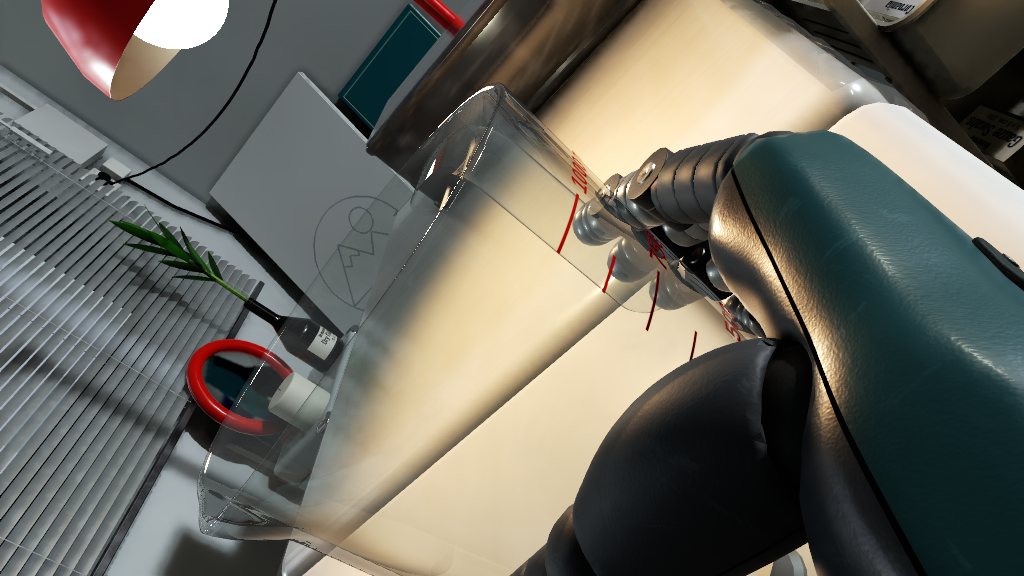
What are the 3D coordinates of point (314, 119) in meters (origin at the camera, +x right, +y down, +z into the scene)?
(-0.573, -0.489, 2.079)

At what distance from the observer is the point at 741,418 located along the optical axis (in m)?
0.09

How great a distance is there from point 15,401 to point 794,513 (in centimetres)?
158.4

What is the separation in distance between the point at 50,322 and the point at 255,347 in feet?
1.50

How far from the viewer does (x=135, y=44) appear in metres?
0.54

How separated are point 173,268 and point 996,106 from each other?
180.0 cm

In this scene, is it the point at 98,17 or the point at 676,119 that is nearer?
the point at 98,17

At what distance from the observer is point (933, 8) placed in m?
0.57

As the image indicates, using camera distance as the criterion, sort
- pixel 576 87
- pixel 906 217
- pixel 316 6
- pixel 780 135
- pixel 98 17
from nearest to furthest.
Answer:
pixel 906 217 < pixel 780 135 < pixel 98 17 < pixel 576 87 < pixel 316 6

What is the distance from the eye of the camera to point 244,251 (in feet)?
7.40

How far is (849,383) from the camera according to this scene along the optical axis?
0.272ft

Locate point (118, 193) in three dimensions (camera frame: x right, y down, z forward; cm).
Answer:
(-105.8, -25.4, 192.7)

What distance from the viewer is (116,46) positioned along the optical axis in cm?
42.5

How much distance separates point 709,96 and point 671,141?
4.2cm

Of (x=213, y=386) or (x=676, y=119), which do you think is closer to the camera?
(x=676, y=119)

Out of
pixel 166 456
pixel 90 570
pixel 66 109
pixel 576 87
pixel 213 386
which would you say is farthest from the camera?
pixel 66 109

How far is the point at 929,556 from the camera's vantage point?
0.222 ft

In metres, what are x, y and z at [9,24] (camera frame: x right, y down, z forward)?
(-1.401, -0.734, 1.998)

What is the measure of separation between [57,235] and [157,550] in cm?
91.1

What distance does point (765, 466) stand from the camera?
0.301ft

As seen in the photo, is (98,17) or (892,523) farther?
(98,17)

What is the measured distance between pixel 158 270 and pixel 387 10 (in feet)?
3.06

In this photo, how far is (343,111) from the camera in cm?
214.2
